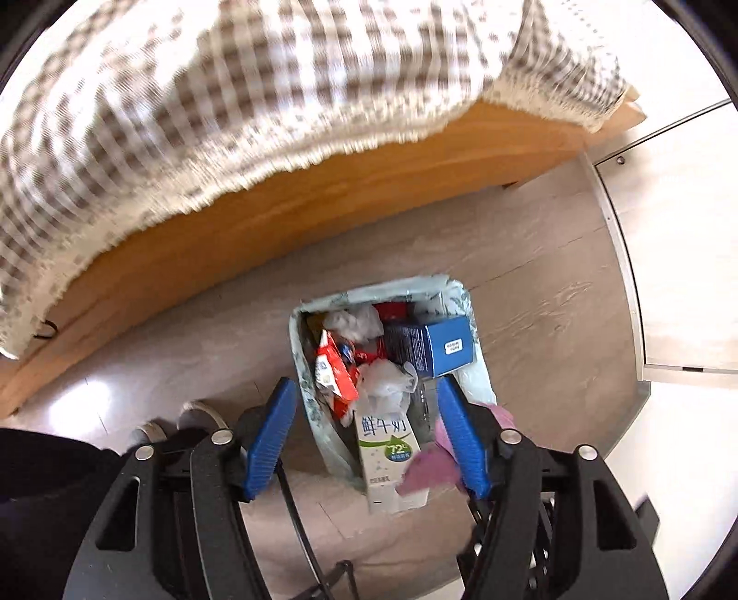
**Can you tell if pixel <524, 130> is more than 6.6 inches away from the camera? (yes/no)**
Yes.

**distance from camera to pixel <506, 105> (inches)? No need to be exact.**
6 inches.

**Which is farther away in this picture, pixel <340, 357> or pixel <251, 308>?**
Pixel <251, 308>.

